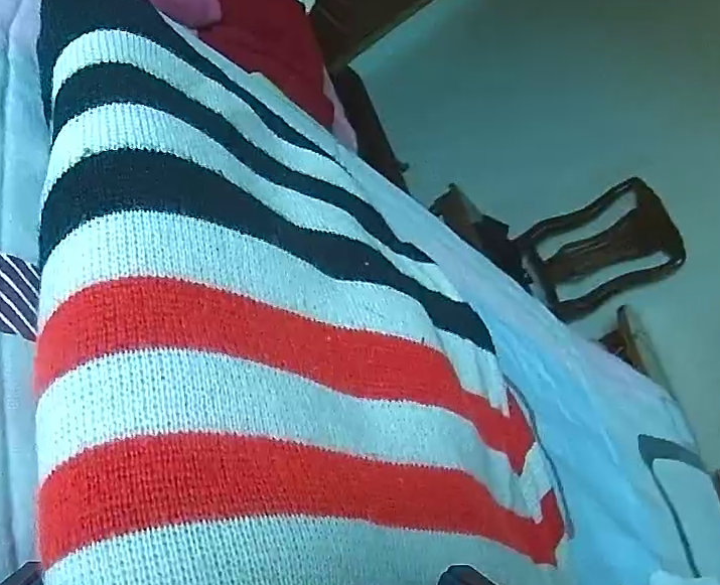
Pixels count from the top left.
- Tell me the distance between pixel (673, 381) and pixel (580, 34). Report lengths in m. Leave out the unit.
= 1.49
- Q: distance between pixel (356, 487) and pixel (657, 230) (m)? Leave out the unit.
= 2.47
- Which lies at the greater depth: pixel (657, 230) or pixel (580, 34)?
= pixel (580, 34)
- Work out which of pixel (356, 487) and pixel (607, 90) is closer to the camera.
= pixel (356, 487)
